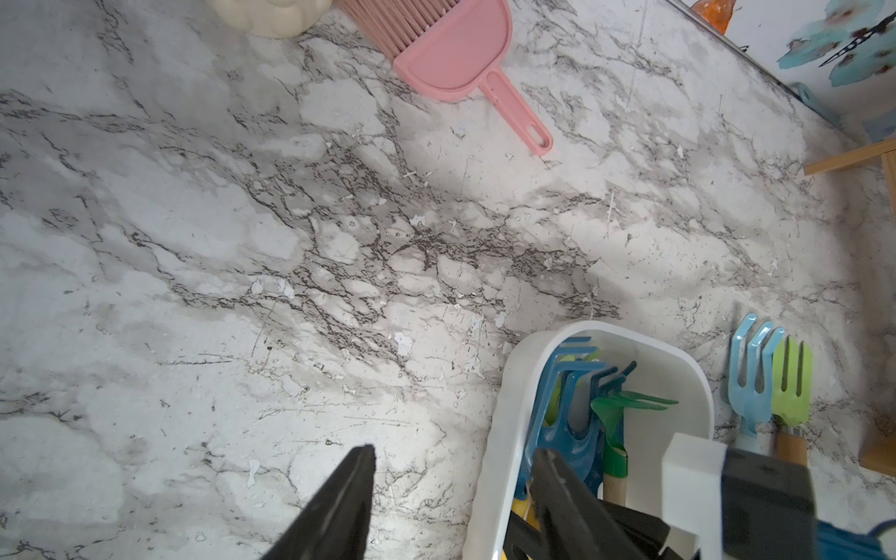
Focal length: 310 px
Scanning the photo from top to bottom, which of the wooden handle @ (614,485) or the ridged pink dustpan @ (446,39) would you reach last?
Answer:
the wooden handle
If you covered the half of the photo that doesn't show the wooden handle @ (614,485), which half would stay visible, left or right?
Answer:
right
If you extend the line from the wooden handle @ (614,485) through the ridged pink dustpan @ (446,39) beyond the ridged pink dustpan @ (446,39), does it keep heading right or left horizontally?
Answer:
left
